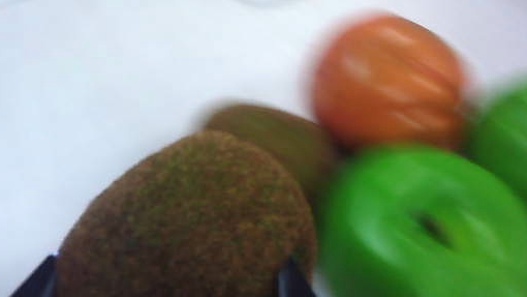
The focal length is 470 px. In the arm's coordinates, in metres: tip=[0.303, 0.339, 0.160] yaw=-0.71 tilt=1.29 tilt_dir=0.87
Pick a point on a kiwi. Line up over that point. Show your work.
Kiwi: at (183, 246)
Going straight down, the gripper lands at: (167, 263)
Gap right in the picture ≈ 0.004 m
Gap up in the picture ≈ 0.000 m
Picture right, in the arm's axes = (cos(yaw), sin(yaw)) = (cos(-0.71), sin(-0.71)) = (0.758, -0.652)
Picture up, in the arm's axes = (-sin(yaw), cos(yaw)) = (0.652, 0.758)
Move = gap right × picture right + gap up × picture up = 0.004 × (0.758, -0.652) + 0.000 × (0.652, 0.758) = (0.003, -0.003) m
Target = tip + move = (0.303, 0.339) + (0.003, -0.003) = (0.306, 0.336) m
Length of the move = √(0.003² + (-0.003)²) = 0.004 m
Lined up before moving (within 0.02 m)? 0.004 < 0.02, so yes
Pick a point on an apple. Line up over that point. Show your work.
Apple: at (429, 241)
Going straight down, the gripper lands at: (167, 263)
Gap right in the picture ≈ 0.080 m
Gap up in the picture ≈ 0.032 m
Picture right, in the arm's axes = (cos(yaw), sin(yaw)) = (cos(-0.71), sin(-0.71)) = (0.758, -0.652)
Picture up, in the arm's axes = (-sin(yaw), cos(yaw)) = (0.652, 0.758)
Move = gap right × picture right + gap up × picture up = 0.080 × (0.758, -0.652) + 0.032 × (0.652, 0.758) = (0.082, -0.028) m
Target = tip + move = (0.303, 0.339) + (0.082, -0.028) = (0.385, 0.311) m
Length of the move = √(0.082² + (-0.028)²) = 0.087 m
Lined up before moving (within 0.02 m)? 0.087 ≥ 0.02, so no
